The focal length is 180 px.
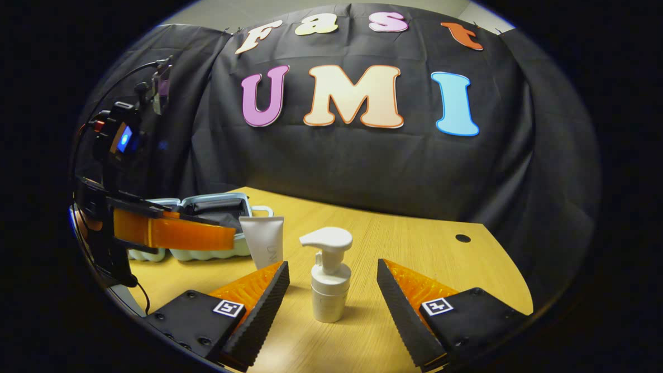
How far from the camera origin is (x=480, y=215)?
509 mm

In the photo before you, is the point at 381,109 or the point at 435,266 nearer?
the point at 435,266

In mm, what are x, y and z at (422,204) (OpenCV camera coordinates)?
(323, 71, 570)

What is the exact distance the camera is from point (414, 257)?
0.364m

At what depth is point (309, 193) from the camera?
700mm

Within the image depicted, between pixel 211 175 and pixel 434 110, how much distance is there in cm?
110.9

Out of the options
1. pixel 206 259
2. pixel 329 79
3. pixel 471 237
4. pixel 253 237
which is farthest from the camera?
pixel 329 79

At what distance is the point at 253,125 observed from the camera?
0.668 metres

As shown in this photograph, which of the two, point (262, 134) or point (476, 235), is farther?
point (262, 134)

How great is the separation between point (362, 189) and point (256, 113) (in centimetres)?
56.3

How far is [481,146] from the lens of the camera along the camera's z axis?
45.0 cm

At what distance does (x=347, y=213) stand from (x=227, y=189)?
0.664 m

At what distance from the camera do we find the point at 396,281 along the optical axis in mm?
101

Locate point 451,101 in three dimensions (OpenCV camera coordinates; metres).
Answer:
(0.430, -0.349, 0.465)

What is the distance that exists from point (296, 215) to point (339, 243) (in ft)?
1.466

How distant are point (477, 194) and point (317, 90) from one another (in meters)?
0.752

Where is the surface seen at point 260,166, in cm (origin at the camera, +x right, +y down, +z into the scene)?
(-31.0, -9.8, 72.7)

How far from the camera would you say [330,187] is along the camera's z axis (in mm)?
658

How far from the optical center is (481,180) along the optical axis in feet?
1.570

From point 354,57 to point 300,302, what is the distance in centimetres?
90.5

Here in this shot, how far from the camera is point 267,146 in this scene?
0.683 metres

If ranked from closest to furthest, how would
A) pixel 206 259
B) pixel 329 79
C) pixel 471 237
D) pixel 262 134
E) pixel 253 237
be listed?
1. pixel 253 237
2. pixel 206 259
3. pixel 471 237
4. pixel 329 79
5. pixel 262 134
